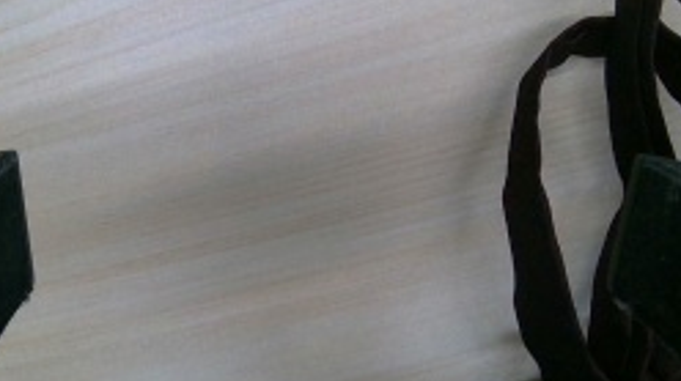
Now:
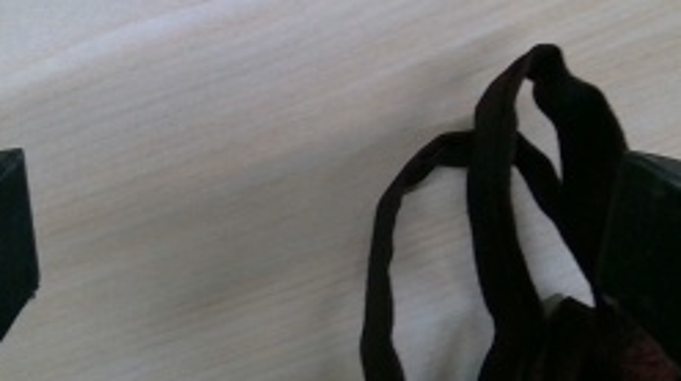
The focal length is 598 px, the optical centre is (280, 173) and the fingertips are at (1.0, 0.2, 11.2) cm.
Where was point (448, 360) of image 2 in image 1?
[577, 226]
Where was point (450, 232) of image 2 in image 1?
[584, 114]
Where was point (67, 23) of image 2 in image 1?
out of view
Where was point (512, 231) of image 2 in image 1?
[656, 112]
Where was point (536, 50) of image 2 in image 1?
out of view
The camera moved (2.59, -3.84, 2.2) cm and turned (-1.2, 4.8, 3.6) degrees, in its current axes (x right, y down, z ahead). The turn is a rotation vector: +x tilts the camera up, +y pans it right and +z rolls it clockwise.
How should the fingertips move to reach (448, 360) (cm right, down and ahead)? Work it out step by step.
Same point in image 1: (577, 226)
Lens distortion: small
Corrected for the turn = (577, 226) rotated by (1.2, -4.8, -3.6) degrees = (519, 195)
Parallax in y = 195 − 360 = -165 px
Pixels from centre = 195 − 173 = 22 px
Depth = (focal length × move down − pixels from centre × move ahead) / parallax = (598 × (-3.84) − 22 × 2.2) / (-165) = (-2296.32 − 48.4) / (-165) = -2344.72 / (-165) = 14.2 cm
Right of the camera = (x − centre x) × depth / focal length = (448 − 280) × 14.2 / 598 = 4.0 cm
Down from the camera = (y − centre y) × depth / focal length = (360 − 173) × 14.2 / 598 = 4.4 cm
Offset = (right, down, depth) − fingertips = (4.0, 4.4, 14.2) − (1.0, 0.2, 11.2) = (3.0, 4.2, 3.0) cm
Between the fingers? no
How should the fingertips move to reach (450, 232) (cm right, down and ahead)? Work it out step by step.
Same point in image 1: (584, 114)
Lens distortion: small
Corrected for the turn = (584, 114) rotated by (1.2, -4.8, -3.6) degrees = (520, 87)
Parallax in y = 87 − 232 = -145 px
Pixels from centre = 87 − 173 = -86 px
Depth = (focal length × move down − pixels from centre × move ahead) / parallax = (598 × (-3.84) − (-86) × 2.2) / (-145) = (-2296.32 − (-189.2)) / (-145) = -2107.12 / (-145) = 14.5 cm
Right of the camera = (x − centre x) × depth / focal length = (450 − 280) × 14.5 / 598 = 4.1 cm
Down from the camera = (y − centre y) × depth / focal length = (232 − 173) × 14.5 / 598 = 1.4 cm
Offset = (right, down, depth) − fingertips = (4.1, 1.4, 14.5) − (1.0, 0.2, 11.2) = (3.1, 1.2, 3.3) cm
Between the fingers? no
